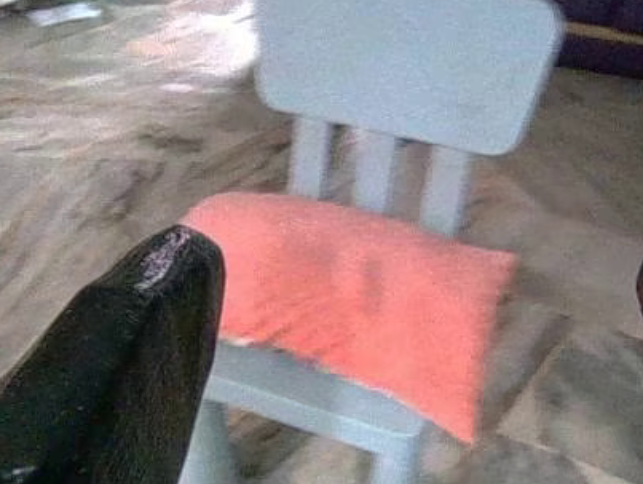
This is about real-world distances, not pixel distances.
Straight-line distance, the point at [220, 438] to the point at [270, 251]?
10.0 inches

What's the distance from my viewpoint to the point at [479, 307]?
26.8 inches

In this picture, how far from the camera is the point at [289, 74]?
31.2 inches

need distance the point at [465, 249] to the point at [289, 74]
11.8 inches

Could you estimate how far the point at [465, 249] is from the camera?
30.1 inches

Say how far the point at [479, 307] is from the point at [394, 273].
3.8 inches

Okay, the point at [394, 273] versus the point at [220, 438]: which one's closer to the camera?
the point at [394, 273]

